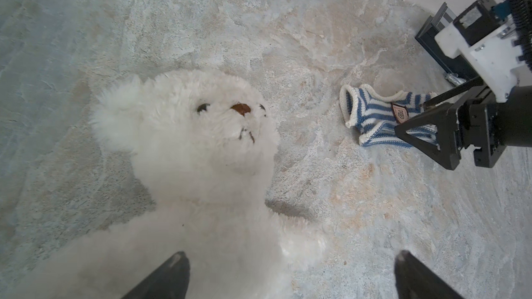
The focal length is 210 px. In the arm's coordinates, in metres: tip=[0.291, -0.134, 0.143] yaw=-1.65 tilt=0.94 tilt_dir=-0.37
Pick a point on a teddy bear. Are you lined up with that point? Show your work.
Teddy bear: at (191, 123)
Where the gripper would land if it went straight down: (238, 252)
Error right in the picture ≈ -0.057 m
Error up in the picture ≈ 0.093 m
Picture right, in the arm's axes = (cos(yaw), sin(yaw)) = (cos(-1.65), sin(-1.65)) = (-0.079, -0.997)
Picture up, in the arm's axes = (-sin(yaw), cos(yaw)) = (0.997, -0.079)
Move = error right × picture right + error up × picture up = -0.057 × (-0.079, -0.997) + 0.093 × (0.997, -0.079) = (0.097, 0.049) m
New position = tip + move = (0.291, -0.134) + (0.097, 0.049) = (0.388, -0.085) m
Distance to move = √(0.097² + 0.049²) = 0.109 m
Lined up (within 0.02 m)? 0.109 ≥ 0.02, so no
